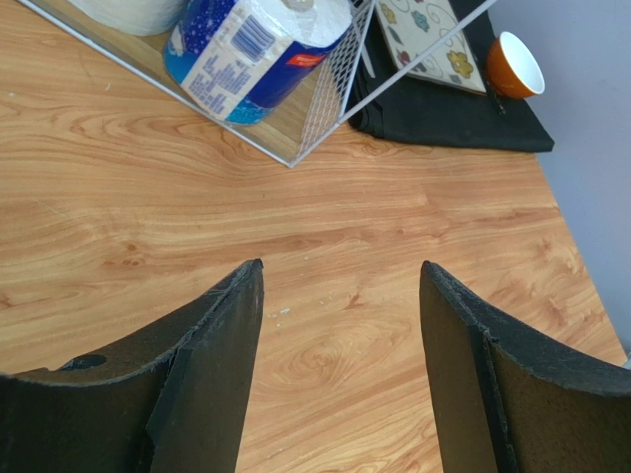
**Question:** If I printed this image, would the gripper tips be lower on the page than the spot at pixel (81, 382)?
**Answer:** No.

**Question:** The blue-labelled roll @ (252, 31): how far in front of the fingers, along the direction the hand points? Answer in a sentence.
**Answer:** The forward distance from the fingertips along the tool axis to the blue-labelled roll @ (252, 31) is 21.8 centimetres.

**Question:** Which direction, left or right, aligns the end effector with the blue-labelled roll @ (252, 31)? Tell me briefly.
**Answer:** The blue-labelled roll @ (252, 31) lies to the gripper's left.

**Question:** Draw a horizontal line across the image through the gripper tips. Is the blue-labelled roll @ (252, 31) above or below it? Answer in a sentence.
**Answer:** In the image, the blue-labelled roll @ (252, 31) is above the gripper tips.

